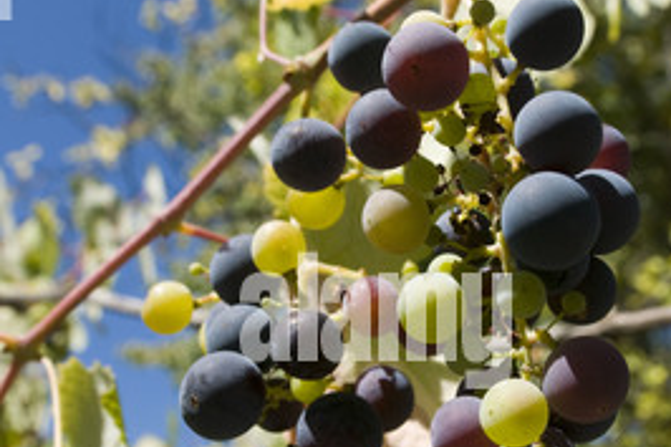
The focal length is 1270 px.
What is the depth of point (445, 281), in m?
0.193
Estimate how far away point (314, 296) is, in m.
0.224
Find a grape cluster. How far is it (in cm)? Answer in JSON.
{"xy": [455, 299], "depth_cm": 19.4}
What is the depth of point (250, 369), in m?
0.204
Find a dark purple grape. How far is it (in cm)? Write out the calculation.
Pixel: (551, 220)
Edge pixels: (525, 178), (573, 263)
Span in pixels = sqrt((573 - 525)**2 + (263 - 178)**2) = 98 px
Actual span ~ 1.4 cm
Depth = focal length * actual span / span in pixels = 1270 * 1.4 / 98 = 18.1 cm
